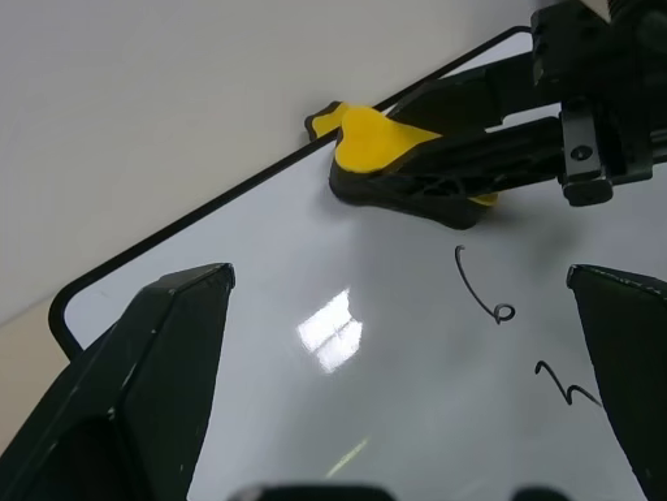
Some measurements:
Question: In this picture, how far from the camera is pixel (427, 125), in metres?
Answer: Depth: 0.203 metres.

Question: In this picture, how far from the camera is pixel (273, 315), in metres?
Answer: Depth: 0.194 metres.

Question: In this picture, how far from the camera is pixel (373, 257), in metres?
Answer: Depth: 0.210 metres.

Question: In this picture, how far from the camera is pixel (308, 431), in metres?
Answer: Depth: 0.174 metres.

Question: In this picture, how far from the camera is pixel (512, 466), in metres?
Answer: Depth: 0.169 metres.

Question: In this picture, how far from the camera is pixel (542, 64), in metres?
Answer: Depth: 0.150 metres.

